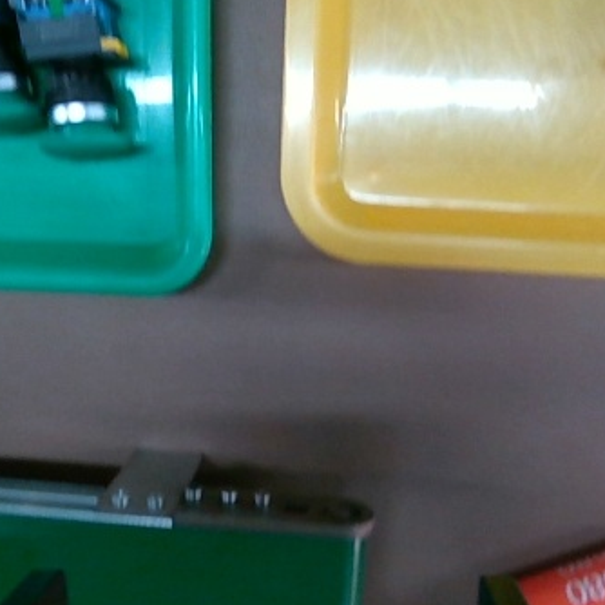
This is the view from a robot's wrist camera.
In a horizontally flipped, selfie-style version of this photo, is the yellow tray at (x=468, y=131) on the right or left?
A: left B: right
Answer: A
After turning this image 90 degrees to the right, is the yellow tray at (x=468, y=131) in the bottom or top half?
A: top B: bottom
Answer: B
